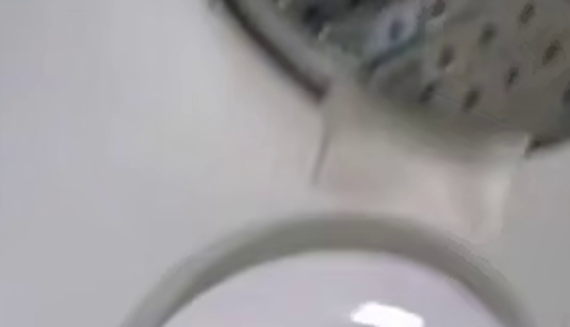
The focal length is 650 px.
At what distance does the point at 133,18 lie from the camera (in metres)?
0.447

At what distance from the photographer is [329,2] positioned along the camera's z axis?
0.307 metres

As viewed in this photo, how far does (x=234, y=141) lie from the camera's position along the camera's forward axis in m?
0.444

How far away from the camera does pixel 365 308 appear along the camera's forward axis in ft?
1.414

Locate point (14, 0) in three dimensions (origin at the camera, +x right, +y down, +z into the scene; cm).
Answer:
(-16.6, -10.1, 44.4)

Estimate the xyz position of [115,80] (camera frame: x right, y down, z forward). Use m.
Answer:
(-0.106, -0.053, 0.443)

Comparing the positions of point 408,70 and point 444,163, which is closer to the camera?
point 444,163

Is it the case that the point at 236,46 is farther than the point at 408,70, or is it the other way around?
the point at 236,46

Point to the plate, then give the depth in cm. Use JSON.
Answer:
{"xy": [325, 324], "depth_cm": 43.0}

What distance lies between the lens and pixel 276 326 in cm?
42.6

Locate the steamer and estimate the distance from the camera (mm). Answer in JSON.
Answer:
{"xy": [402, 6], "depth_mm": 309}

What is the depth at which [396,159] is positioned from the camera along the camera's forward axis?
0.252 metres

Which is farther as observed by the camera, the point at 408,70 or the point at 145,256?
the point at 145,256

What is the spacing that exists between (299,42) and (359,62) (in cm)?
5.5

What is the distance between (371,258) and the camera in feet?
1.392

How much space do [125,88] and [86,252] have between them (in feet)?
0.354

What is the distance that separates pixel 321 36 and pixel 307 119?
0.480 feet

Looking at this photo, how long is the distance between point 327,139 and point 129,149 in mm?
219

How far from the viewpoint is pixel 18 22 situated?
443mm
